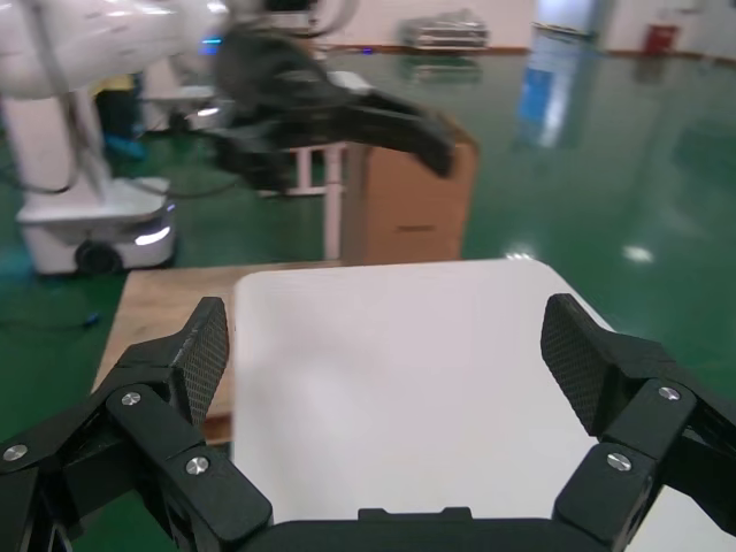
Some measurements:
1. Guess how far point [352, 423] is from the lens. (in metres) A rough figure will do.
Approximately 0.6 m
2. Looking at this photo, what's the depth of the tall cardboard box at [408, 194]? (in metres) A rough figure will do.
Approximately 1.3 m
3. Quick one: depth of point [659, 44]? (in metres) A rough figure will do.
Approximately 6.2 m
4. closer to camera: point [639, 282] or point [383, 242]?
Point [383, 242]
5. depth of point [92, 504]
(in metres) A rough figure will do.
Approximately 0.1 m
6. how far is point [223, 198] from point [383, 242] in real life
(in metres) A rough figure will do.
Approximately 1.9 m
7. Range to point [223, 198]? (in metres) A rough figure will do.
Approximately 3.0 m
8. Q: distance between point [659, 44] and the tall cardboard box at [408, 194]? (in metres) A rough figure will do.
Approximately 6.6 m
